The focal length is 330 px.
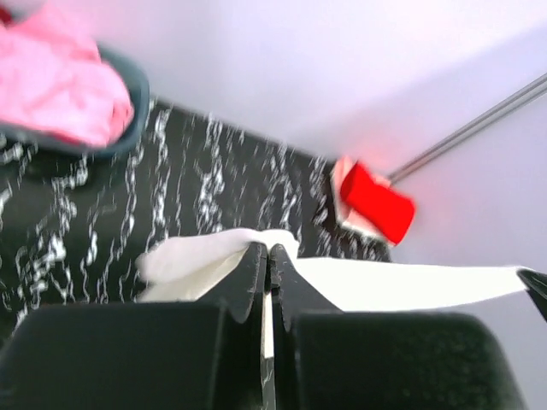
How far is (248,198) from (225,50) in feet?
1.095

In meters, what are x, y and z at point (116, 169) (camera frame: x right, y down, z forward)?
(-0.317, -0.077, 0.664)

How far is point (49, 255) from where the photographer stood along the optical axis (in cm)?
53.5

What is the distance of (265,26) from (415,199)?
71.0 cm

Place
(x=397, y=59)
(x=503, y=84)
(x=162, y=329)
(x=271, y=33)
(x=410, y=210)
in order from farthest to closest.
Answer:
(x=410, y=210)
(x=503, y=84)
(x=397, y=59)
(x=271, y=33)
(x=162, y=329)

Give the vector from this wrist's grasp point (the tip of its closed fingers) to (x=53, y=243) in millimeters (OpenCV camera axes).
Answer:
(-365, 39, 397)

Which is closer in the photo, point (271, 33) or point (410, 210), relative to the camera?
point (271, 33)

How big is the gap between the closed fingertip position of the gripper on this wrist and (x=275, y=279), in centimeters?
5.0

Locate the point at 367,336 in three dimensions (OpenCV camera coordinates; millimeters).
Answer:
(9, 12, 32)

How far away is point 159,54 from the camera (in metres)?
0.694

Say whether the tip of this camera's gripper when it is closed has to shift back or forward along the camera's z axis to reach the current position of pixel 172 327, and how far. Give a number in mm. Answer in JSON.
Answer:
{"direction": "back", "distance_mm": 116}

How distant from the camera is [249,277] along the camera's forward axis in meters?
0.100

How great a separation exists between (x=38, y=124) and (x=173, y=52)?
300 millimetres

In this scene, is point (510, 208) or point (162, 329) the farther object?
point (510, 208)

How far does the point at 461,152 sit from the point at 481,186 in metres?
0.128

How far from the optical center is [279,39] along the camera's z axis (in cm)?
68.1

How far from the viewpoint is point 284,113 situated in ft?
2.855

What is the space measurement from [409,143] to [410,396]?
1082 millimetres

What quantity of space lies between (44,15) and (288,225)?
2.139ft

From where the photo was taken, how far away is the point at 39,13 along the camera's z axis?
1.958ft

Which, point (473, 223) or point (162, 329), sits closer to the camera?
point (162, 329)

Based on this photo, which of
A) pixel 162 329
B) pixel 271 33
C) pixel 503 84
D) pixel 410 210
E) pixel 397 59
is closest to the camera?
pixel 162 329

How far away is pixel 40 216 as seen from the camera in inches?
21.77

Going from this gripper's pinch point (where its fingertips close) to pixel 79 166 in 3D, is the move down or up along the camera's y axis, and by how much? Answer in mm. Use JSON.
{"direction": "up", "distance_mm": 99}

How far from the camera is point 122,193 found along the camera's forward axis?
0.648m

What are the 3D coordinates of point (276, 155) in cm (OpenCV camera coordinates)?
(0.5, -14.8, 94.5)

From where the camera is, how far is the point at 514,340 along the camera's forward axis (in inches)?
29.75
